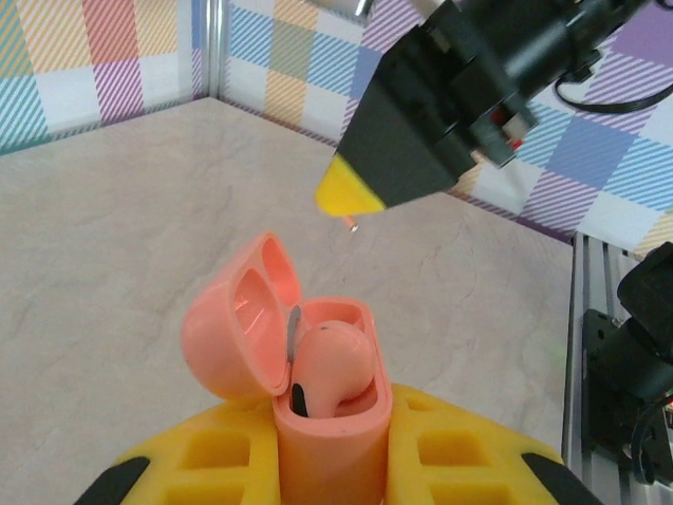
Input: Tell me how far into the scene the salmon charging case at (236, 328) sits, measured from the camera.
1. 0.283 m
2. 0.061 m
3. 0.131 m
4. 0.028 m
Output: 2. 0.061 m
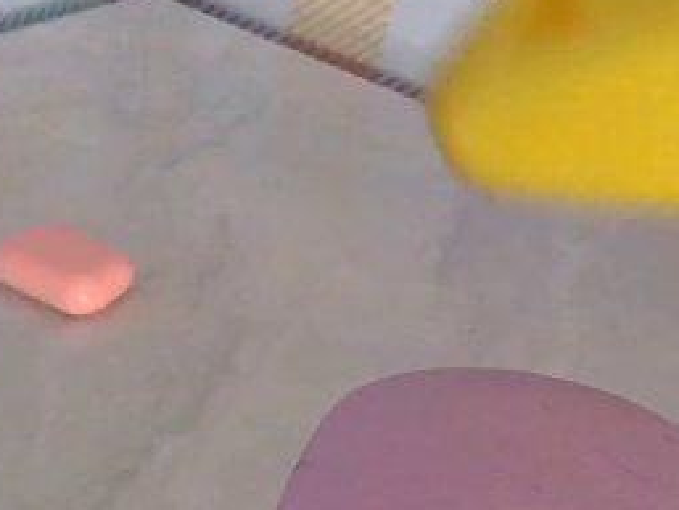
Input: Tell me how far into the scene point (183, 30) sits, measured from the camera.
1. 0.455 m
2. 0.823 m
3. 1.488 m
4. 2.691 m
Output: 2. 0.823 m
